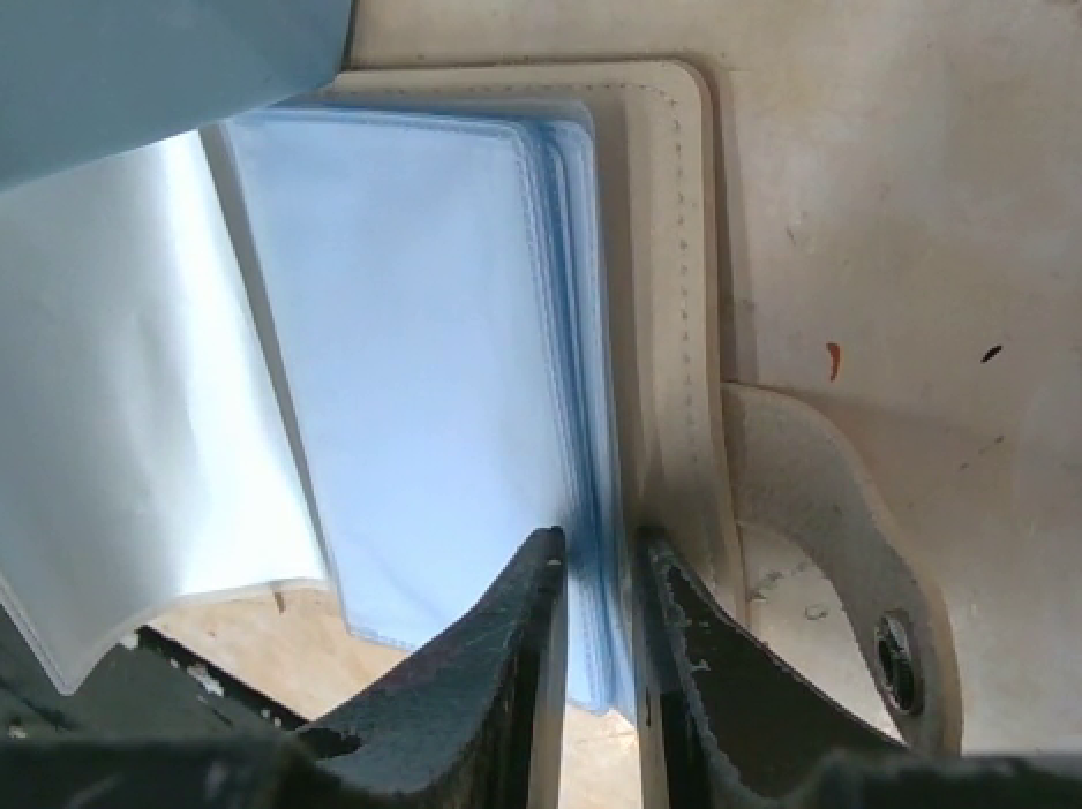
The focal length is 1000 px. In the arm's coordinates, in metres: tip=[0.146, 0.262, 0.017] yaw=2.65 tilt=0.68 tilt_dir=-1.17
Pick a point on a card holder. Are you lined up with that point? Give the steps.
Card holder: at (677, 310)
Where the gripper would land if lowered straight down: (625, 524)
Offset right in the picture ~ 0.011 m
Offset up in the picture ~ 0.040 m
Picture right, in the arm's axes = (cos(yaw), sin(yaw)) = (cos(2.65), sin(2.65)) = (-0.882, 0.472)
Picture up, in the arm's axes = (-sin(yaw), cos(yaw)) = (-0.472, -0.882)
Move = offset right * picture right + offset up * picture up = 0.011 * (-0.882, 0.472) + 0.040 * (-0.472, -0.882) = (-0.029, -0.030) m
Goal = tip + move = (0.146, 0.262) + (-0.029, -0.030) = (0.117, 0.232) m
Length of the move = sqrt((-0.029)**2 + (-0.030)**2) = 0.042 m
Lined up (within 0.02 m)? 0.042 >= 0.02, so no
